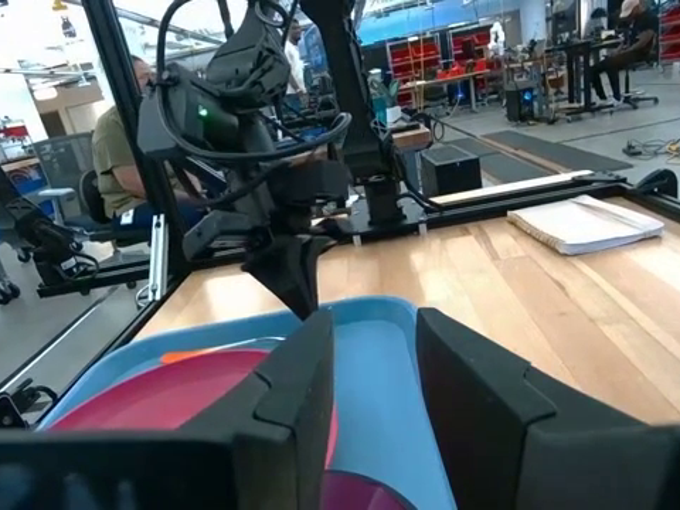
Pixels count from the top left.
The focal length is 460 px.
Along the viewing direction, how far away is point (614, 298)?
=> 18.0 inches
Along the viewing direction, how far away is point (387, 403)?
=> 14.7 inches
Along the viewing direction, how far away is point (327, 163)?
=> 15.4 inches
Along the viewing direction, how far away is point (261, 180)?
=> 15.0 inches
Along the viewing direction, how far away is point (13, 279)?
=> 137.4 inches
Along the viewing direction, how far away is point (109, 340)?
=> 22.5 inches
